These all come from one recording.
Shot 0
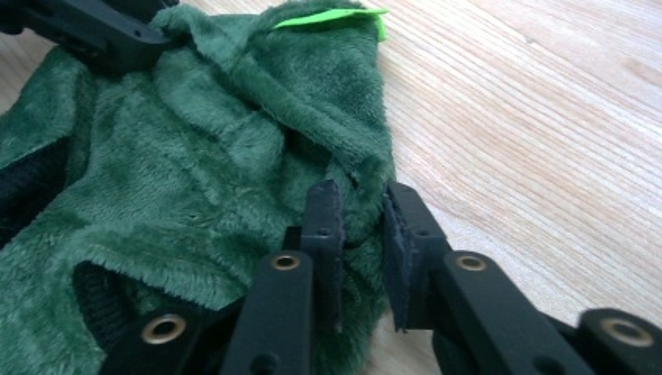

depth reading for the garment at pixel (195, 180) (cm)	10
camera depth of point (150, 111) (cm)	12
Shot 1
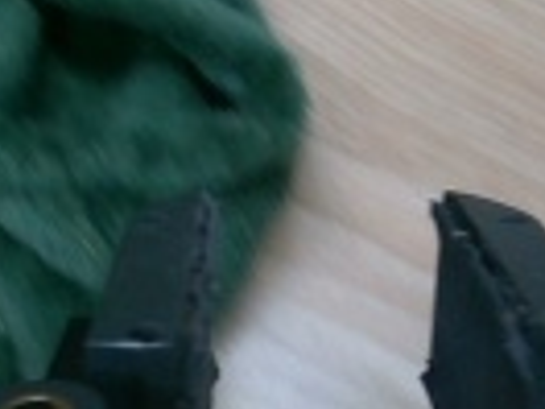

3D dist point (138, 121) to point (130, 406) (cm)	8
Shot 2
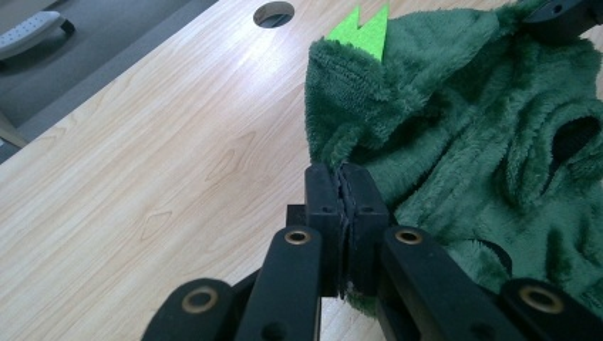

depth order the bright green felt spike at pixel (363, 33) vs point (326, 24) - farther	point (326, 24)
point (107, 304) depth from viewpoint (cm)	23
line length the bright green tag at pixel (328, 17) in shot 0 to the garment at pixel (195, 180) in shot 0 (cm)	6
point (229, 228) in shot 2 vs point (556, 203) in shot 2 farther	point (229, 228) in shot 2
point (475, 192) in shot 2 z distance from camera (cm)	14
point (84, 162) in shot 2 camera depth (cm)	29
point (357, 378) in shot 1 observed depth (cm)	14
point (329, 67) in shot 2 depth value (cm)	10
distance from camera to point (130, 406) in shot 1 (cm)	7
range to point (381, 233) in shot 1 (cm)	15
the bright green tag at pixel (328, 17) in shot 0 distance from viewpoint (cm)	11
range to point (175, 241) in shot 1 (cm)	9
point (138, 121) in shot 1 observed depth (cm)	15
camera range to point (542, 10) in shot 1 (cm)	18
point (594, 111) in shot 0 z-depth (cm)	12
